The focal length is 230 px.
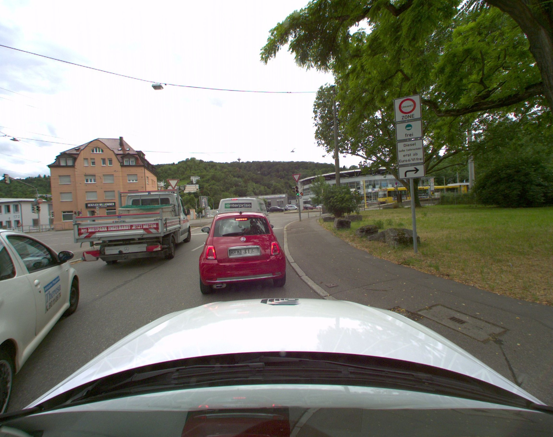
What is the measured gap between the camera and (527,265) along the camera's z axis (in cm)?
439

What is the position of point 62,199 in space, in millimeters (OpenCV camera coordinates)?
(-40014, -3454, 43308)

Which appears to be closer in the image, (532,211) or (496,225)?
(496,225)

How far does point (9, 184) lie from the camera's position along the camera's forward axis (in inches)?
916

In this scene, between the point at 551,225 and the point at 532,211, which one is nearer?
the point at 551,225

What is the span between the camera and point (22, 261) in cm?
233

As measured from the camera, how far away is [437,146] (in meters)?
9.22

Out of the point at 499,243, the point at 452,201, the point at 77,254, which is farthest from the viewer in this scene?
the point at 452,201

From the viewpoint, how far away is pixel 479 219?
1083 centimetres

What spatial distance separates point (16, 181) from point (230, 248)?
33.2 m

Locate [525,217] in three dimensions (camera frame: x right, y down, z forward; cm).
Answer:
(1134, -5, 1055)

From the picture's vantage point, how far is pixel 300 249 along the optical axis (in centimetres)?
789

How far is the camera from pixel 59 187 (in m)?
43.0

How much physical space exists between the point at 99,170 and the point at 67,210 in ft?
30.5

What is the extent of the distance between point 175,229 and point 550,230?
11862mm

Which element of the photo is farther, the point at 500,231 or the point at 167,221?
the point at 500,231

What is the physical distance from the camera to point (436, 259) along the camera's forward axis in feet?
15.9

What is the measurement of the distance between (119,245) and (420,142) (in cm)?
862

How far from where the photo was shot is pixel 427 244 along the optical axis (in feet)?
21.5

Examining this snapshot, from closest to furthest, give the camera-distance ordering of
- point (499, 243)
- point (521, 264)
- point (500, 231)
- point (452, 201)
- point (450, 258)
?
1. point (521, 264)
2. point (450, 258)
3. point (499, 243)
4. point (500, 231)
5. point (452, 201)

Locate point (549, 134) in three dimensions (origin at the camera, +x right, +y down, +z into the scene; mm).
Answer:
(20262, -6118, 16979)

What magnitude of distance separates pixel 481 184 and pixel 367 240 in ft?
71.0

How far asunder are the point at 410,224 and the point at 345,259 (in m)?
7.38
